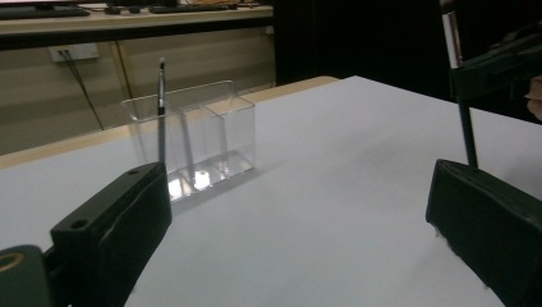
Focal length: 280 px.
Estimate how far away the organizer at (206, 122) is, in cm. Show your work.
True size: about 12.6 cm
Edge pixels: (138, 154), (253, 119)
Apparent size = sqrt((253 - 138)^2 + (154 - 119)^2) = 120 px
Distance from the camera = focal length * true size / apparent size = 280 * 12.6 / 120 = 29.4 cm
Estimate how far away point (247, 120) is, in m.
0.317
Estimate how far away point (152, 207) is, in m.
0.078
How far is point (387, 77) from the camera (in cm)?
123.6
